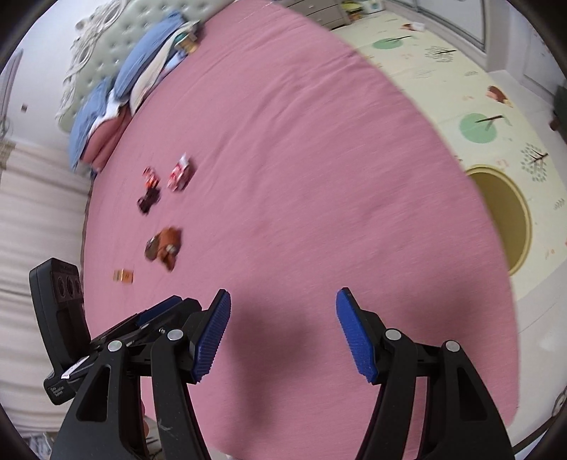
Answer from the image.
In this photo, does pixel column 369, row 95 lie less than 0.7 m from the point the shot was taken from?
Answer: Yes.
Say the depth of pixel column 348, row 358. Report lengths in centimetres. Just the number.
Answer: 22
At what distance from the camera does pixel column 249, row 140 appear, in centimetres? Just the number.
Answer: 37
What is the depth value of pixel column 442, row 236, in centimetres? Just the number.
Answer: 20
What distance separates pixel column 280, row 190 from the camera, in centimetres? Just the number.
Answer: 32
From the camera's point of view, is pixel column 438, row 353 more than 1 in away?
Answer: Yes.
